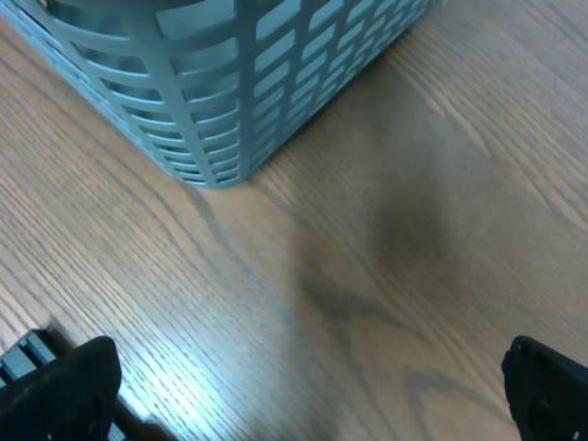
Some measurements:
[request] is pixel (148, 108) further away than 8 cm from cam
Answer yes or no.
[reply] Yes
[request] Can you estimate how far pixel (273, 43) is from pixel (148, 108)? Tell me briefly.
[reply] That's roughly 6.4 cm.
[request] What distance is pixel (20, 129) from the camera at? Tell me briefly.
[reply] Roughly 35.8 cm from the viewpoint.
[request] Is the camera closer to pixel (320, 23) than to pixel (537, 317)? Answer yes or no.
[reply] Yes
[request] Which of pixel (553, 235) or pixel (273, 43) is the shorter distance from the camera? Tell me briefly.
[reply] Pixel (273, 43) is closest.
